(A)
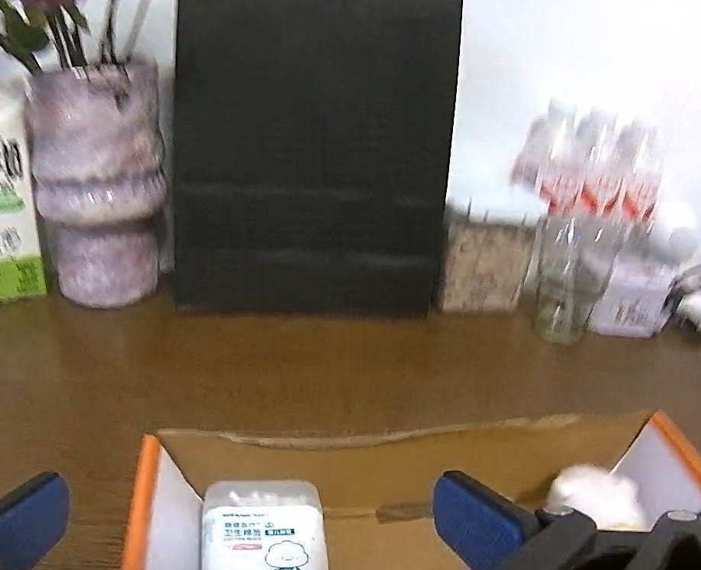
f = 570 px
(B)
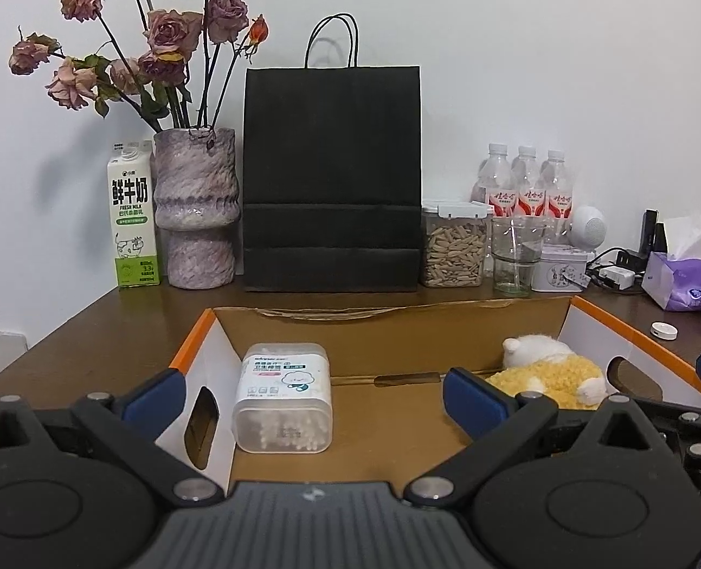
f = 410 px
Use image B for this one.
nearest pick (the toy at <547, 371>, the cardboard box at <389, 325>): the toy
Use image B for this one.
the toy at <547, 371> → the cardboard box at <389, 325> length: 13.4 centimeters
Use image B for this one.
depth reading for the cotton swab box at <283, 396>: 24.2 centimeters
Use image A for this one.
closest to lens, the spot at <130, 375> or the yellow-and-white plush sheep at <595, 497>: the yellow-and-white plush sheep at <595, 497>
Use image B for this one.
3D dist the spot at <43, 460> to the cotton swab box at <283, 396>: 19.4 centimeters
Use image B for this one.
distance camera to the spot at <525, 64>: 61.2 centimeters
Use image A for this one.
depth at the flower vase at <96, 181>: 47.5 centimeters
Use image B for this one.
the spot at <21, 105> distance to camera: 56.3 centimeters
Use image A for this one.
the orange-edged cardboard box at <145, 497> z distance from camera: 24.4 centimeters
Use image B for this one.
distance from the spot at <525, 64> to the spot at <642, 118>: 31.4 centimeters
